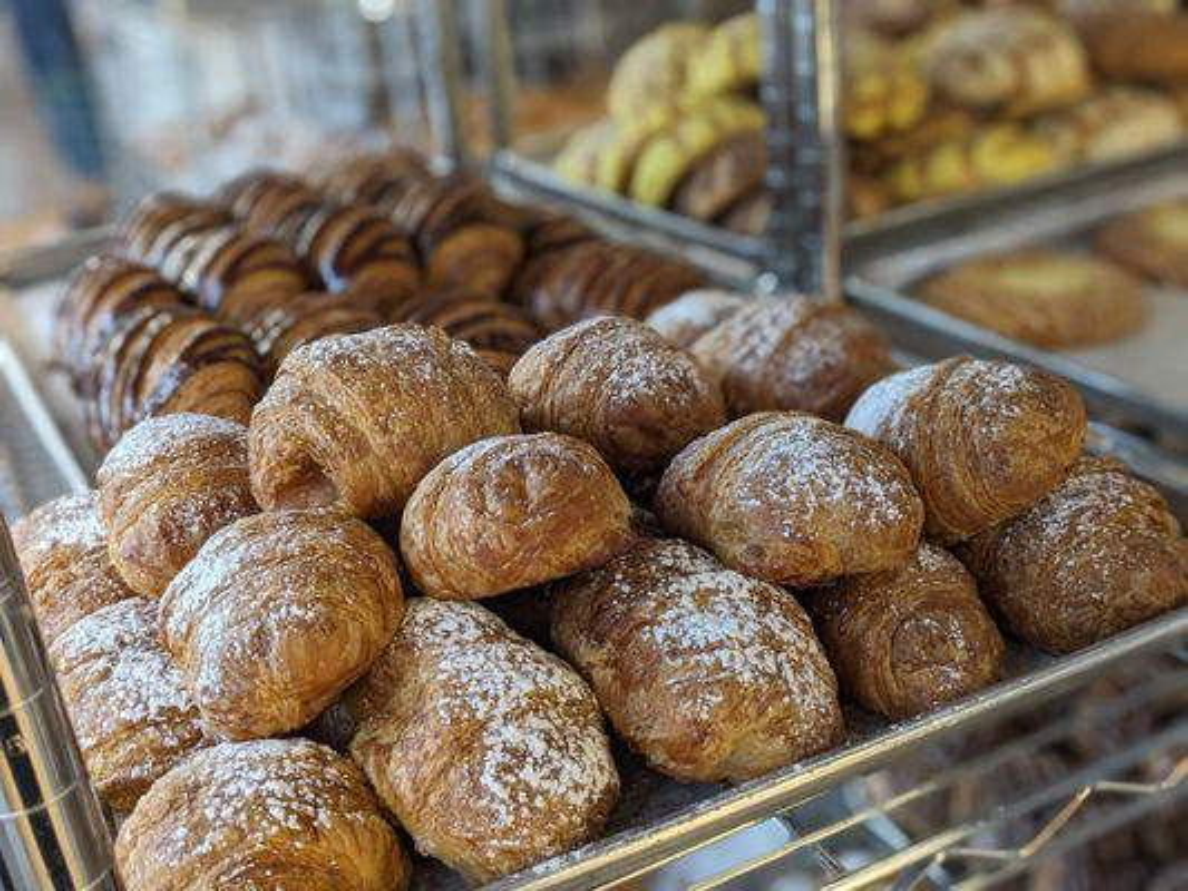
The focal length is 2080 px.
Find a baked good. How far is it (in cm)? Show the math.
Pixel: (698, 662)
Opposite edges: (562, 582), (832, 745)
Span in the image = sqrt((832 - 562)^2 + (745 - 582)^2) = 315 px
Physical span ≈ 10.5 cm
Depth = focal length * physical span / span in the image = 2080 * 10.5 / 315 = 69.3 cm
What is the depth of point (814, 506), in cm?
71.0
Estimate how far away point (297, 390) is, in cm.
73.4
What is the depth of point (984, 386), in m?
0.76
